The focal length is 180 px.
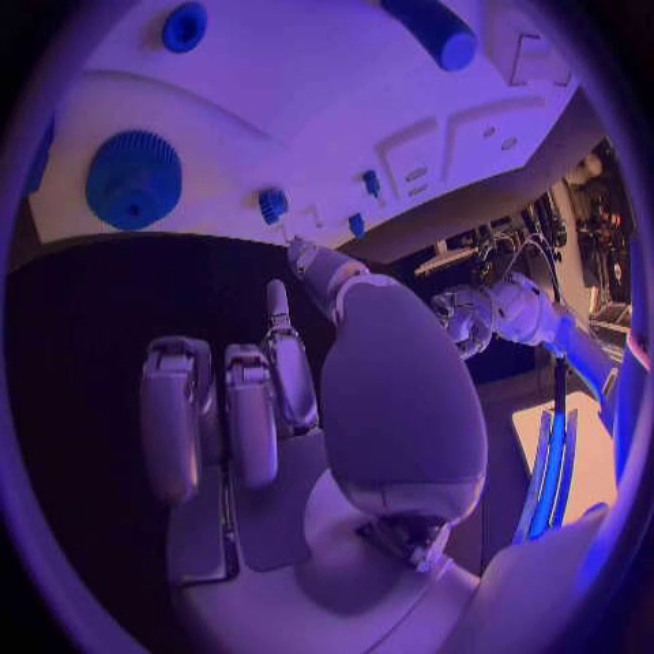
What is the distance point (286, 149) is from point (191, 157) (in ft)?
0.215

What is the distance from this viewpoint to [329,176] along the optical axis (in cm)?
15.0

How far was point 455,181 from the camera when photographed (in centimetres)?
18.3

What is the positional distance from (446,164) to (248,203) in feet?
0.689

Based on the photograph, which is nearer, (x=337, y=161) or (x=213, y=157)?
(x=213, y=157)

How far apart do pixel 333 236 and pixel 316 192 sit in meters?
0.123

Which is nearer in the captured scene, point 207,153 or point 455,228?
point 207,153

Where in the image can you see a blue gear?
(134, 177)

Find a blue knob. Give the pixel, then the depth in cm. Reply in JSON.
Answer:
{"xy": [273, 205], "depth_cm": 13.6}

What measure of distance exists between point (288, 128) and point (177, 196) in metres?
0.080

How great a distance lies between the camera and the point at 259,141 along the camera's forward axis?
9.2 centimetres

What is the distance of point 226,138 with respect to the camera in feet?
0.263

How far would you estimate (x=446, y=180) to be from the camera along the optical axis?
0.583 feet

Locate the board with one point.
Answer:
(315, 96)

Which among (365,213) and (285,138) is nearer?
(285,138)

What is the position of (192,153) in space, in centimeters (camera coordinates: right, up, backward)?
(-8.0, 8.5, -7.7)

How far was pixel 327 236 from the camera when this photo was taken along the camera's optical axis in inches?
11.08

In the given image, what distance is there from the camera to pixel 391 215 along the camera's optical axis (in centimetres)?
27.6

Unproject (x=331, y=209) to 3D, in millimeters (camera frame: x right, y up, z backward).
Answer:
(11, 115, -209)

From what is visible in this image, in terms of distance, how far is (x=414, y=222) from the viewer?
1.081 feet
